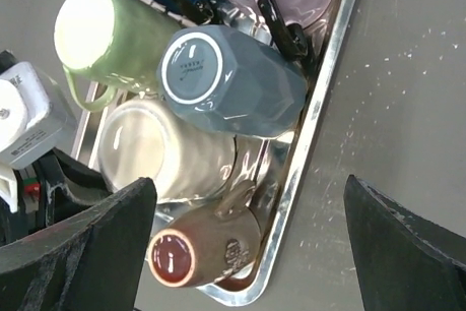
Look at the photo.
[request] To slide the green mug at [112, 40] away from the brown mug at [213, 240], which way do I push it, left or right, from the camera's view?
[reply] left
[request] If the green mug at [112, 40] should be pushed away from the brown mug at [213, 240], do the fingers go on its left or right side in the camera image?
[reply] right
